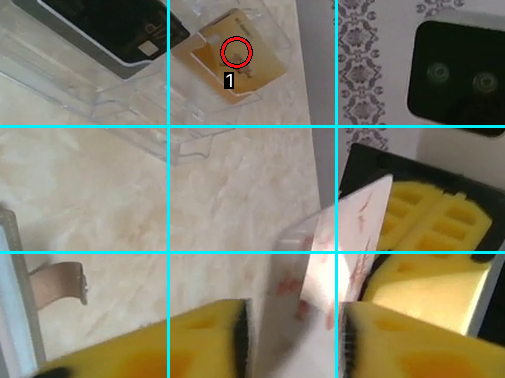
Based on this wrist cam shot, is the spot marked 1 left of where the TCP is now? Yes.
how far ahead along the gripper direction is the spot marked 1 ~25.9 cm.
